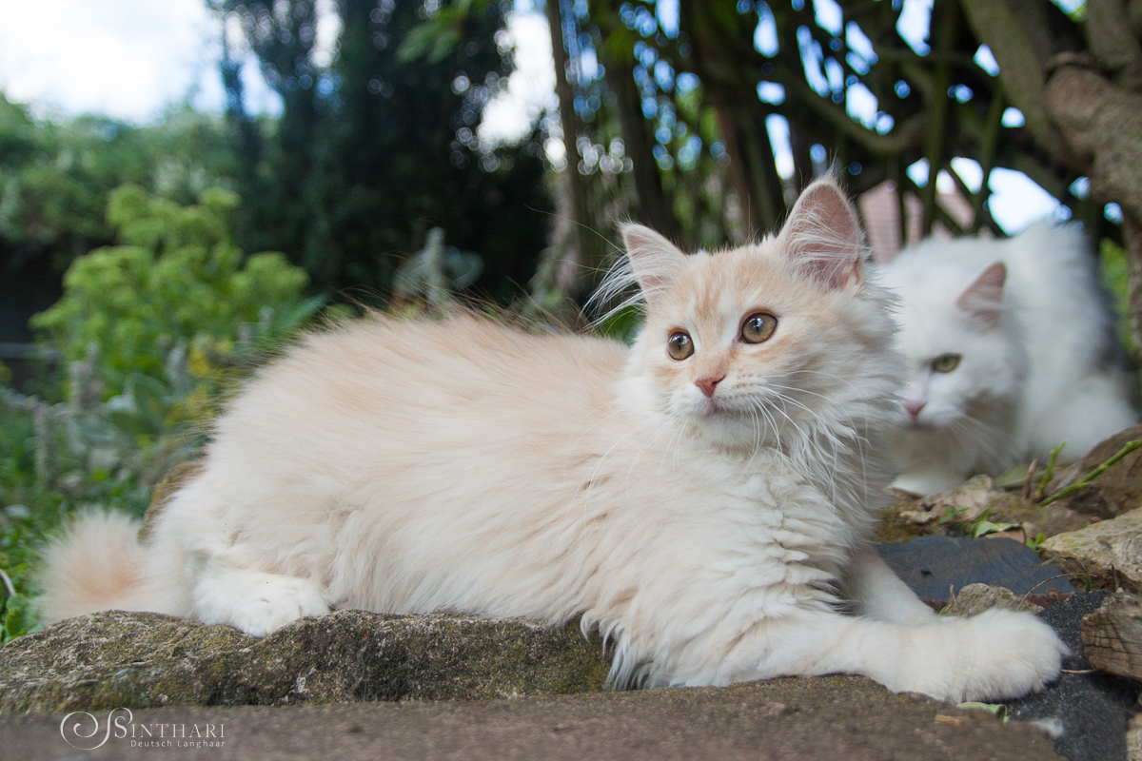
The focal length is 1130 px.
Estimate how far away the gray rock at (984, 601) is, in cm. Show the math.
Edges: (940, 612), (1043, 607)
Physical span ≈ 4.5 cm
Apparent span = √((1043 − 940)² + (612 − 607)²) = 103 px
Distance = focal length × physical span / apparent span = 1130 × 4.5 / 103 = 49.4 cm
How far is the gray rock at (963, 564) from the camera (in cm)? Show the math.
Edges: (875, 544), (1075, 590)
Physical span ≈ 9.8 cm
Apparent span = √((1075 − 875)² + (590 − 544)²) = 205 px
Distance = focal length × physical span / apparent span = 1130 × 9.8 / 205 = 54.0 cm
